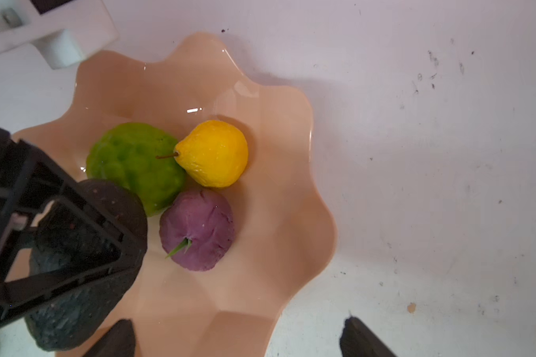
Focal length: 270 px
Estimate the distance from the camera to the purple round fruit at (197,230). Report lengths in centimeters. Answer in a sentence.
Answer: Along the camera's viewing axis, the purple round fruit at (197,230) is 18.2 centimeters out.
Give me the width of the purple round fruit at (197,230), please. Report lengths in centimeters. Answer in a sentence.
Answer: For the purple round fruit at (197,230), the width is 5.1 centimeters.
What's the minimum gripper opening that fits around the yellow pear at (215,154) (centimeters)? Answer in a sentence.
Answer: A gripper closing on the yellow pear at (215,154) needs an opening of about 4.9 centimeters.
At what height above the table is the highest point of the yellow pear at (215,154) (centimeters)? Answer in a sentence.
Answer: The top of the yellow pear at (215,154) is 6.7 centimeters above the table.
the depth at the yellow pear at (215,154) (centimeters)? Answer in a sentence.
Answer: The depth of the yellow pear at (215,154) is 19.3 centimeters.
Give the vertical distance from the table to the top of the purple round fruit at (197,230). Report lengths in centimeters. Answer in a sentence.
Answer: Measured up from the table, the highest point of the purple round fruit at (197,230) is at 6.1 centimeters.
